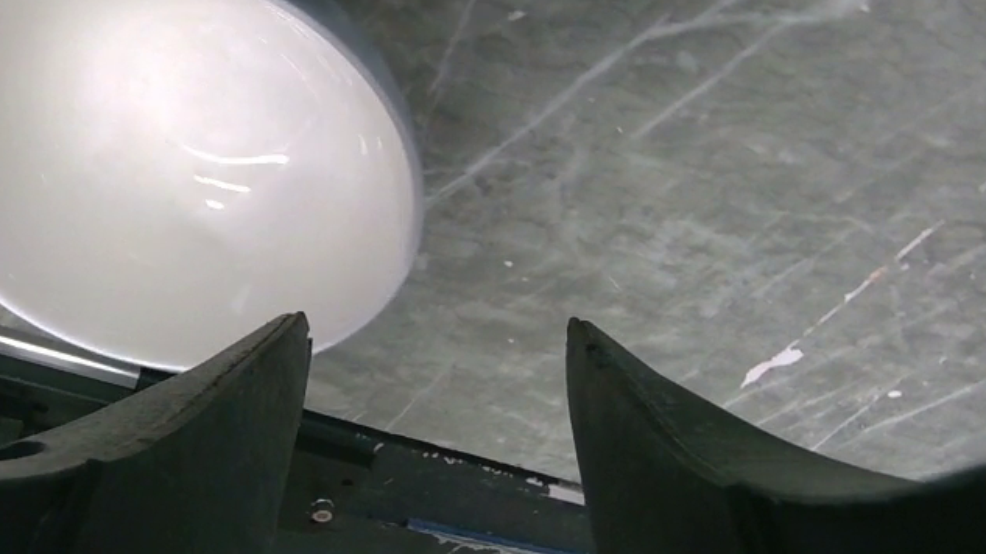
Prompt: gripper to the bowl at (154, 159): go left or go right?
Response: Left

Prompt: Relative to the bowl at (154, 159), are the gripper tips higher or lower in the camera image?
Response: Lower

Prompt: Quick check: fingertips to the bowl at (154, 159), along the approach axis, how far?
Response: Approx. 49 mm

